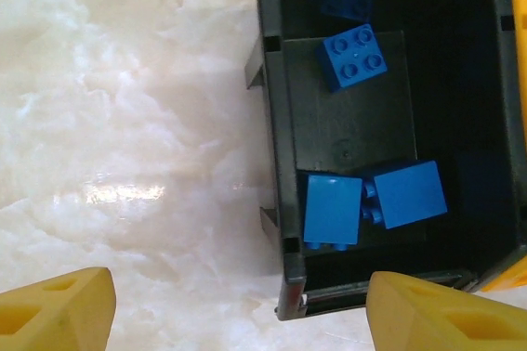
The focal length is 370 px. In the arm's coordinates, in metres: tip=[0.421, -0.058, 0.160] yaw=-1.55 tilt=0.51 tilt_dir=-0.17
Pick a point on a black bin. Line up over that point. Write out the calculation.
Black bin: pixel (268, 69)
Where the gripper would land: (216, 218)
Gap right in the picture ≈ 0.019 m
Gap up in the picture ≈ 0.075 m
Picture right, in the arm's axes = (cos(yaw), sin(yaw)) = (cos(-1.55), sin(-1.55)) = (0.021, -1.000)
Picture up, in the arm's axes = (-sin(yaw), cos(yaw)) = (1.000, 0.021)
Move = gap right × picture right + gap up × picture up = 0.019 × (0.021, -1.000) + 0.075 × (1.000, 0.021) = (0.075, -0.017) m
New position = tip + move = (0.421, -0.058) + (0.075, -0.017) = (0.496, -0.075) m
Length of the move = √(0.075² + (-0.017)²) = 0.077 m
Already lined up (within 0.02 m)? 0.077 ≥ 0.02, so no
